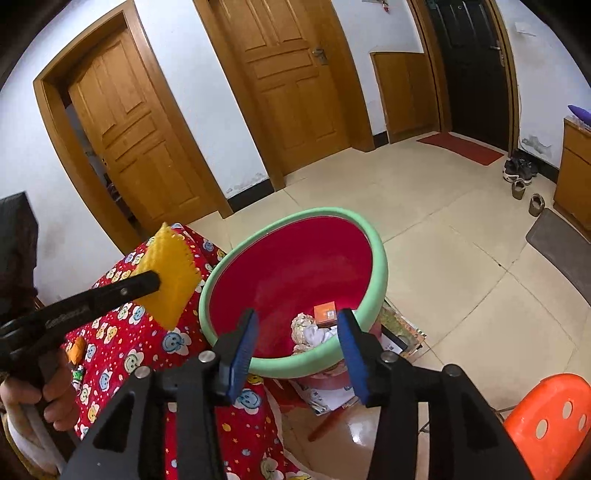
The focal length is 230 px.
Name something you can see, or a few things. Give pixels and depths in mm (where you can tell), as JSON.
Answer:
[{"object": "small orange box", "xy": [325, 312], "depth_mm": 438}, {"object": "basin", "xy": [377, 281], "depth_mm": 208}, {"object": "yellow sleeve", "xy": [170, 273], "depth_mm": 187}, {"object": "orange plastic stool", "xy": [550, 413]}]

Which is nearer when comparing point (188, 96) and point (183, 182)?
point (188, 96)

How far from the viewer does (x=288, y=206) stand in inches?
57.95

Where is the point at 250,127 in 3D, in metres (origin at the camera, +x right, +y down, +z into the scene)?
(-0.308, -0.876, 1.345)

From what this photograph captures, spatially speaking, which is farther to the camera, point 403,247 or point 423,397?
point 403,247

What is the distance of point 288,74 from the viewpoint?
4.439 ft

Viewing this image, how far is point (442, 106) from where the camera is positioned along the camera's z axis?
1.548 metres

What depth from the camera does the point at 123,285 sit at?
13.2 centimetres

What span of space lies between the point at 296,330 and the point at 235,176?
1.356m

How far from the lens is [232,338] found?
0.290 ft

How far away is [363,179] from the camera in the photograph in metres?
1.432

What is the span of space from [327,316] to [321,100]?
1843 mm

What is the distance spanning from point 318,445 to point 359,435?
0.396ft

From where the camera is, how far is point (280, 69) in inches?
51.49

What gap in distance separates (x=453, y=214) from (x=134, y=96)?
7.295ft

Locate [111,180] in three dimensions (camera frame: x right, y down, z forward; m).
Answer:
(-1.591, -0.660, 1.383)

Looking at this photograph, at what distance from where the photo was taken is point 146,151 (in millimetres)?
1338

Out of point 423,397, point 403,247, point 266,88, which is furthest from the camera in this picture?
point 266,88
